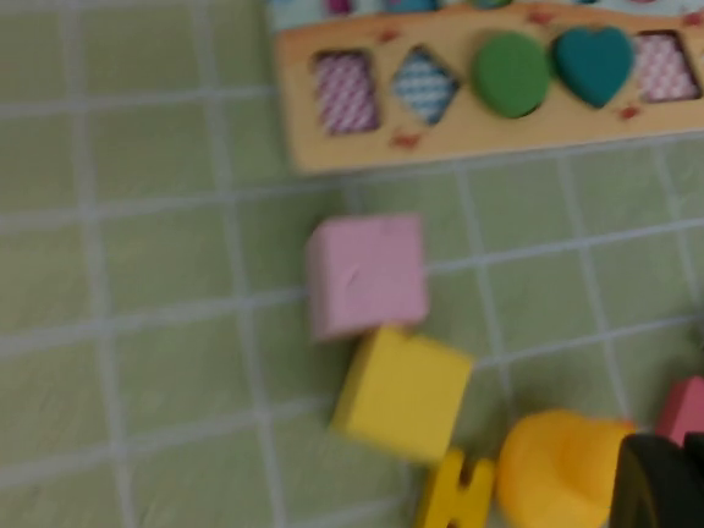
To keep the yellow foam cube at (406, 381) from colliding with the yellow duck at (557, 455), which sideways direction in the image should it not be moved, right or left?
right
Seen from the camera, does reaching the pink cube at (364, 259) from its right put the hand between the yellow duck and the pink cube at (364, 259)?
yes
